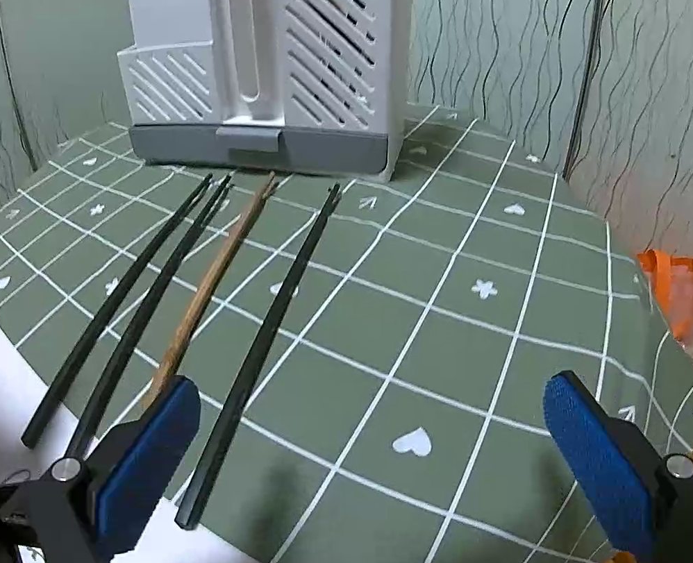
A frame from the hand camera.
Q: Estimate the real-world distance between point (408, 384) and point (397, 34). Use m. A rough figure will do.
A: Around 0.22 m.
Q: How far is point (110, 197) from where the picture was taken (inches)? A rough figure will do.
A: It's about 12 in away.
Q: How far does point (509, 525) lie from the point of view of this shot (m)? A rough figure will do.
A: 0.14 m from the camera.
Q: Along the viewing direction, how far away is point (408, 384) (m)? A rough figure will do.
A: Maybe 0.19 m.
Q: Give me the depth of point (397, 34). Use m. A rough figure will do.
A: 0.25 m, roughly.
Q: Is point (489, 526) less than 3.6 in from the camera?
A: no
